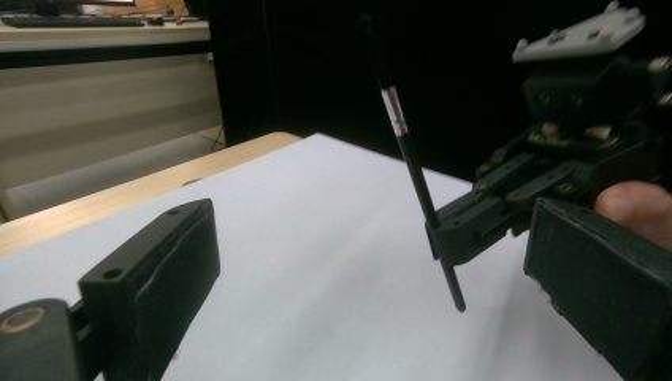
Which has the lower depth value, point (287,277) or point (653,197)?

point (653,197)

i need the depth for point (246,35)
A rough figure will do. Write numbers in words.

one hundred thirty-one centimetres

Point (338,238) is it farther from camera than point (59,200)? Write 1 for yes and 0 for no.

0

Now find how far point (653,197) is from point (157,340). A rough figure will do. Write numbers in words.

twenty-one centimetres

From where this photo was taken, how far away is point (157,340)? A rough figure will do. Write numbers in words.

six centimetres

